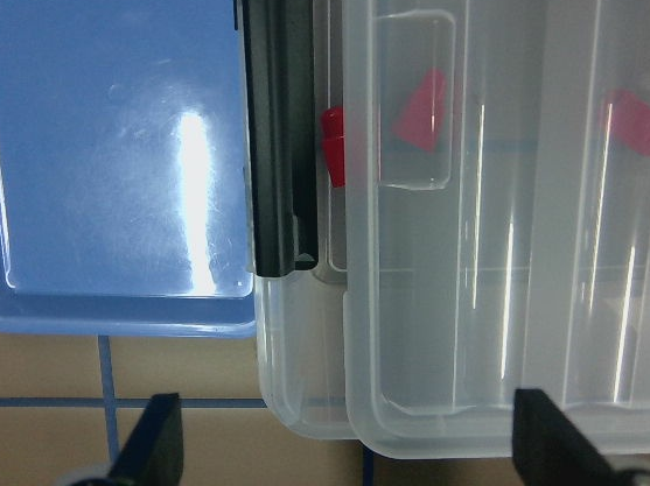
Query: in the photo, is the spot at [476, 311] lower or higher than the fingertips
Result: Higher
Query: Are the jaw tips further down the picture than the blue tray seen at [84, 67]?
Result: Yes
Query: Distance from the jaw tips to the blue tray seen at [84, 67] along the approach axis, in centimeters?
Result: 27.7 centimeters
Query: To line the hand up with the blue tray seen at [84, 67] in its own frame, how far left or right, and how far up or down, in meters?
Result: Left: 0.184 meters / up: 0.137 meters
